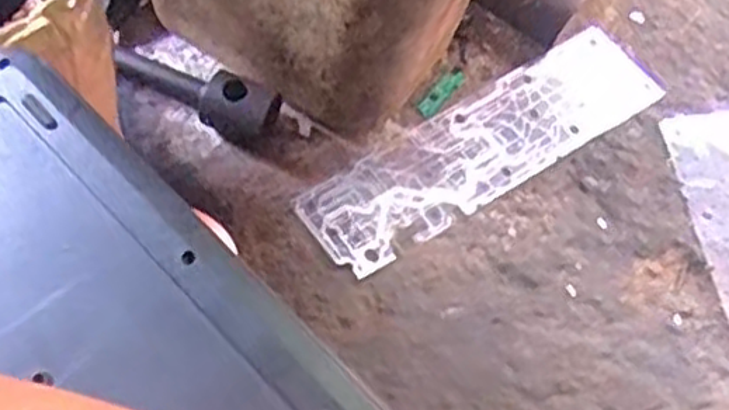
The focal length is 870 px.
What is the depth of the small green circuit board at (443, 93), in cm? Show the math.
Edge pixels: (461, 69), (421, 115)
Actual size ≈ 6.8 cm
Size in the image = √((461 - 421)² + (115 - 69)²) = 61 px
Distance = focal length × actual size / size in the image = 870 × 6.8 / 61 = 97.0 cm
